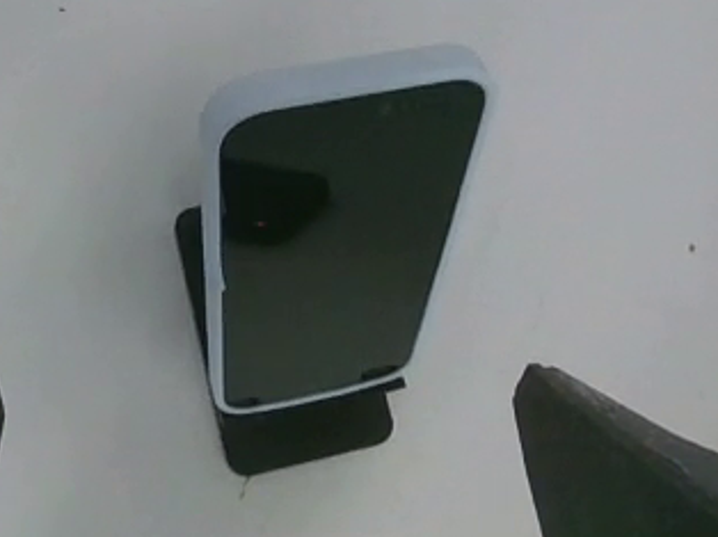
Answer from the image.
**Using depth, how far is pixel (x=460, y=330) from pixel (x=104, y=458), in inches?**
That's roughly 6.3 inches.

**Taking 30 inches as the threshold, is pixel (x=17, y=225) beyond it from the camera?**
no

**How far are pixel (x=190, y=478) and pixel (x=572, y=254) from each other, in inches?**
That's roughly 7.8 inches.

**Estimate the camera's range to pixel (x=671, y=417). I need it in inches.**
16.0 inches from the camera.

**Pixel (x=620, y=517) — depth, in inches?**
Roughly 4.3 inches.

**From the camera, how far is pixel (x=104, y=458), in inches?**
It's 13.8 inches away.

**What's the z-distance of pixel (x=572, y=254) from the camera, in inches?**
16.4 inches from the camera.

**In this picture, how far from the camera is pixel (x=460, y=330), in inches?**
Its depth is about 15.6 inches.

